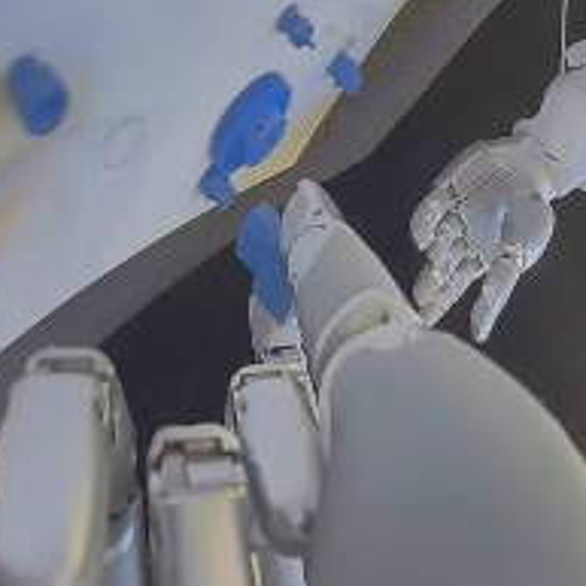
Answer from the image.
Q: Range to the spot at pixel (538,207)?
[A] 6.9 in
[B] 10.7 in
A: [B] 10.7 in
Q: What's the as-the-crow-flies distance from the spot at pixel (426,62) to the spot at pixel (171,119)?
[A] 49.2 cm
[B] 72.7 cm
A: [A] 49.2 cm
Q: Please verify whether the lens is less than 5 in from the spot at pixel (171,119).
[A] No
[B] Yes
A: [A] No
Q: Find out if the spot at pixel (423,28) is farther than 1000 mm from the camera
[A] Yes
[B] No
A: [B] No
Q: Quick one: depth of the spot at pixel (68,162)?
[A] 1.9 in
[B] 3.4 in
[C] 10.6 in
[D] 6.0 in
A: [D] 6.0 in
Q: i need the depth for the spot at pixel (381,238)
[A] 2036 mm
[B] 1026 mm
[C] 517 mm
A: [B] 1026 mm
